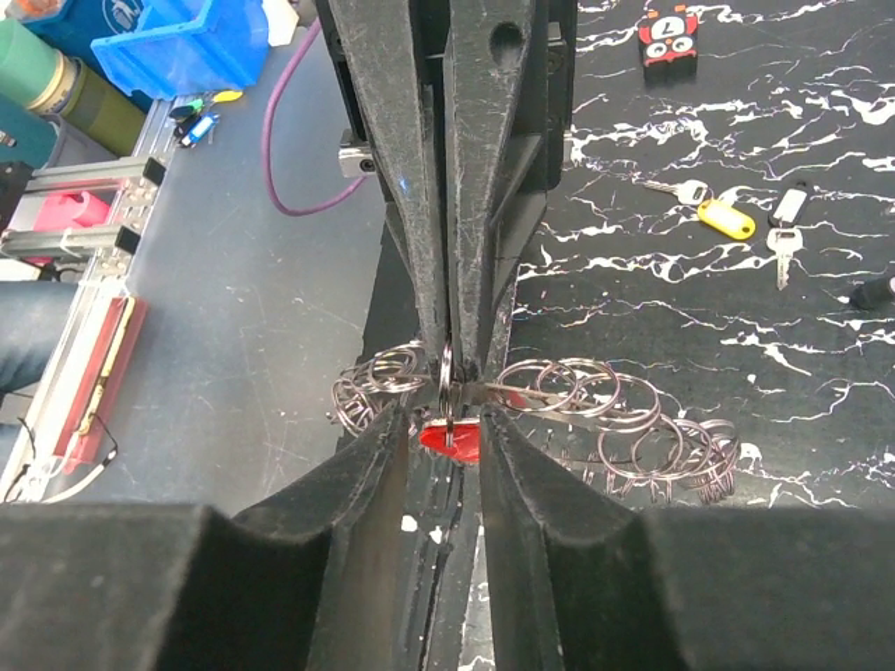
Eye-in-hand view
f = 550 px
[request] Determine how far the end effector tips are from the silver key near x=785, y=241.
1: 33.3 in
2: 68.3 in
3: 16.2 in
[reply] 3
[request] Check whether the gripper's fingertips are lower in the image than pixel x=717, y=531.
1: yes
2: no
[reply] 2
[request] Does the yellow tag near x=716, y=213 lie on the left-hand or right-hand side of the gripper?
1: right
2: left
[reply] 1
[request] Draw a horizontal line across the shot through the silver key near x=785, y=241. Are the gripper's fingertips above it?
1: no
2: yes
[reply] 1
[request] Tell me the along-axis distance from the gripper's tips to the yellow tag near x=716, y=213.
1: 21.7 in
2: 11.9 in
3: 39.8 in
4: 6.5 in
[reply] 2
